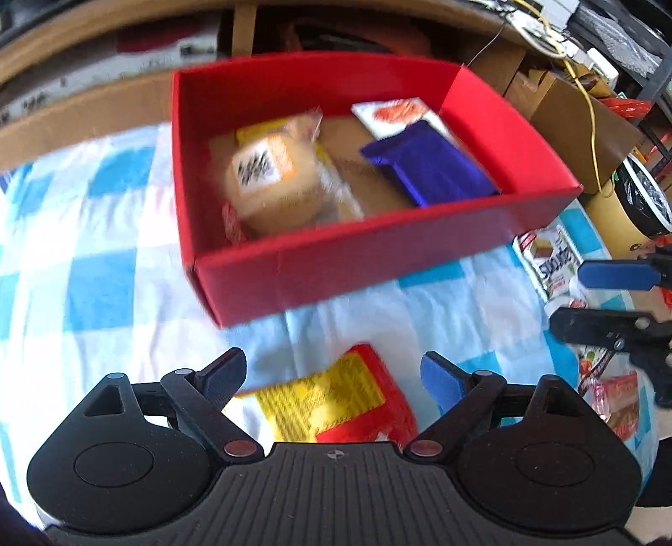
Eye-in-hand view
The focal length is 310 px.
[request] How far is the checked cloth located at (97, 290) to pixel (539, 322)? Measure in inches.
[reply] 12.2 inches
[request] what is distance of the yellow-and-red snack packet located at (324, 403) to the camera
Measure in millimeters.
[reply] 136 millimeters
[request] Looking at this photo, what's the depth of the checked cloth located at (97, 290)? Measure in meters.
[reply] 0.154 meters
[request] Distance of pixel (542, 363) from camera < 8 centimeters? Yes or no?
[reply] no
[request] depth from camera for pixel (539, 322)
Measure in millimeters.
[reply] 204 millimeters
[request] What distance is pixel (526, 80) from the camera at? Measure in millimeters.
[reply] 359 millimeters
